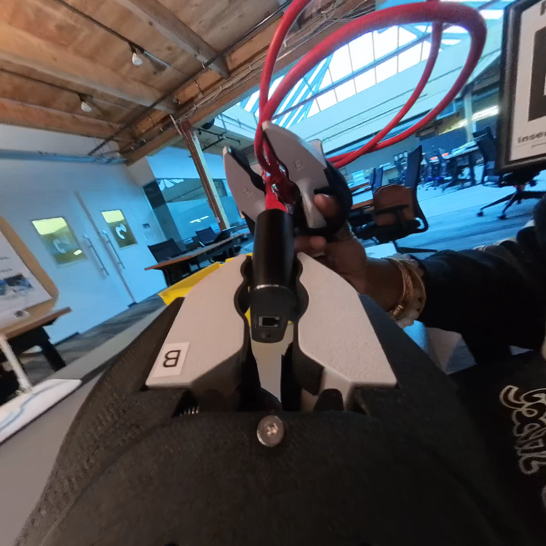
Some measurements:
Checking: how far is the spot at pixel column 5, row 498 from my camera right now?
23.6 cm

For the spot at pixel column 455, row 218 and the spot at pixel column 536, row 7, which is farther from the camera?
the spot at pixel column 455, row 218

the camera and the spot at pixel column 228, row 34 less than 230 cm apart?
no

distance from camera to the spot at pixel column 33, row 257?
46.0 cm

